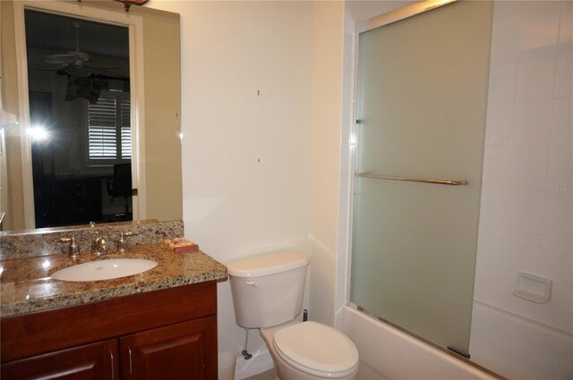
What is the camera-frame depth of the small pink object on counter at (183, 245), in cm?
159.1
